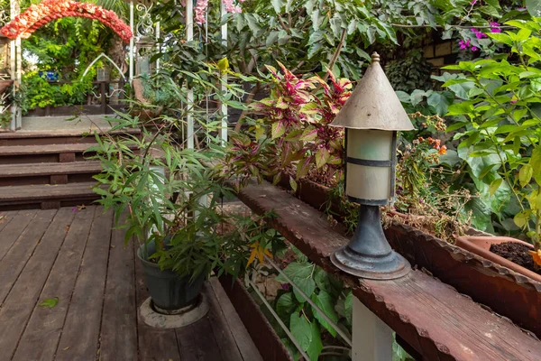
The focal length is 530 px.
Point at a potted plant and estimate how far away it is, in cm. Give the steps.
Location: (169, 213)
Edges: (125, 115), (196, 301)
Span in pixels = sqrt((196 - 125)**2 + (301 - 115)**2) = 199 px
True span ~ 69.9 cm
Depth = focal length * true span / span in pixels = 530 * 69.9 / 199 = 186.2 cm
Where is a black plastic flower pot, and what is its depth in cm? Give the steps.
Location: (168, 283)
Edges: (137, 254), (191, 304)
Span in pixels = sqrt((191 - 137)**2 + (304 - 254)**2) = 74 px
True span ~ 28.4 cm
Depth = focal length * true span / span in pixels = 530 * 28.4 / 74 = 203.4 cm
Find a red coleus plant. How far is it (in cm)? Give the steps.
Location: (296, 130)
Edges: (240, 184), (334, 77)
Span in pixels = sqrt((334 - 240)**2 + (184 - 77)**2) = 142 px
True span ~ 38.9 cm
Depth = focal length * true span / span in pixels = 530 * 38.9 / 142 = 145.2 cm
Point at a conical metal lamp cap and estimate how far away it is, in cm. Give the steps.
Location: (373, 104)
Edges: (372, 128), (375, 52)
Span in pixels = sqrt((375 - 372)**2 + (128 - 52)**2) = 76 px
True span ~ 15.4 cm
Depth = focal length * true span / span in pixels = 530 * 15.4 / 76 = 107.4 cm
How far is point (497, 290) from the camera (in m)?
0.995
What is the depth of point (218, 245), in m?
1.790
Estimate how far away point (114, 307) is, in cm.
217.1
